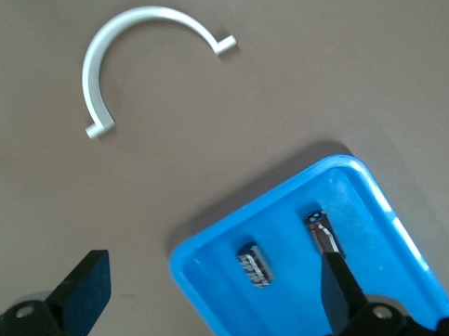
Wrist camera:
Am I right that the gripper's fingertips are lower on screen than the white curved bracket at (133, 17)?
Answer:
Yes.
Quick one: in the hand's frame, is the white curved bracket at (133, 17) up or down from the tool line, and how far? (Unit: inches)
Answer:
Move 6.6in up.
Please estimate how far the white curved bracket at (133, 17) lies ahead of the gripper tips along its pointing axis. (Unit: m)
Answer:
Looks like 0.236m.
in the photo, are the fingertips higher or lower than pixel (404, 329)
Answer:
The fingertips are higher in the photo.
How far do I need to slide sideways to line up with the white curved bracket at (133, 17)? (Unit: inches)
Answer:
Around 4.0in left.
